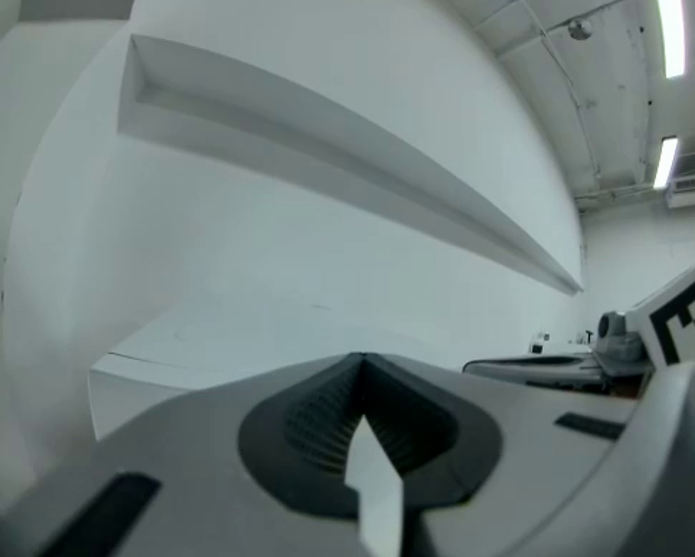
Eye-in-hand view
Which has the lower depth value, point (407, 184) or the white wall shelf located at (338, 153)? The white wall shelf located at (338, 153) is the nearer one.
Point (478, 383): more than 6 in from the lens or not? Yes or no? no
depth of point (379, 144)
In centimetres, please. It's 50.4 cm away.
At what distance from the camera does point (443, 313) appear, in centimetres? Depth: 79.7 cm.
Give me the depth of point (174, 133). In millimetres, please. Estimated at 359 mm.
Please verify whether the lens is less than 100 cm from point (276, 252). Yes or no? yes
